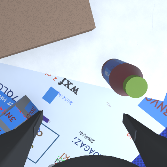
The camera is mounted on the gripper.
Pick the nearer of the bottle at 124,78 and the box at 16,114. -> the bottle
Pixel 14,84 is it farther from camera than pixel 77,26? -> yes
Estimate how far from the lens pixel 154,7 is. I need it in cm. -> 34.3 centimetres
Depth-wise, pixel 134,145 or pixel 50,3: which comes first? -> pixel 50,3
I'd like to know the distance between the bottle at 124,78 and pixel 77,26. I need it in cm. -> 11.6 centimetres
